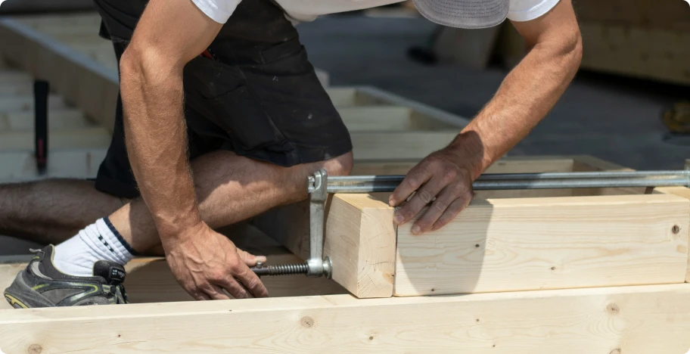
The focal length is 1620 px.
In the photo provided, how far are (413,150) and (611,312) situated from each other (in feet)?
9.07

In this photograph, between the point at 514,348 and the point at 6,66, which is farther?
the point at 6,66

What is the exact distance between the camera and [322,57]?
20.3 meters

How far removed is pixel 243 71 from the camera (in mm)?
4465

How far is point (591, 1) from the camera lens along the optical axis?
1573cm

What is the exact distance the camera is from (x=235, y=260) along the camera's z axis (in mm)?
4016

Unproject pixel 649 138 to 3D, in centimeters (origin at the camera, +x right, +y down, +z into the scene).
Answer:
(201, -26, 1072)

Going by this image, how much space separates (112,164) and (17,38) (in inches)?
275

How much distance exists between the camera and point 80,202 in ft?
16.9

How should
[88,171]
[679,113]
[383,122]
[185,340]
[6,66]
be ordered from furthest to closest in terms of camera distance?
[6,66]
[679,113]
[383,122]
[88,171]
[185,340]

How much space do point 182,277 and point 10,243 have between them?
1456mm

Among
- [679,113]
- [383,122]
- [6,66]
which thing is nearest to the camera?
[383,122]

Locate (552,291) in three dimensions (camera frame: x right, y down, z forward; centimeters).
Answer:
(52, 29, 405)

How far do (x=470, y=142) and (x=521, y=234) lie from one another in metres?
0.33

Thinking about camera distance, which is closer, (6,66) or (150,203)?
(150,203)

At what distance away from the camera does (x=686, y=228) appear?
4.17 meters

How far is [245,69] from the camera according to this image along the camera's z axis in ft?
14.7

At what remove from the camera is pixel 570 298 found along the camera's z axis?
399 centimetres

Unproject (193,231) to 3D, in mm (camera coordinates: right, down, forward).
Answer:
(-368, 131, 3943)

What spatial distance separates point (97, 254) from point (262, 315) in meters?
0.77

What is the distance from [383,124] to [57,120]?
5.83ft

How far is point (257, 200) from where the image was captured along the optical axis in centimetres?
447

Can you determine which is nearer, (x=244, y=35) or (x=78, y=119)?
(x=244, y=35)
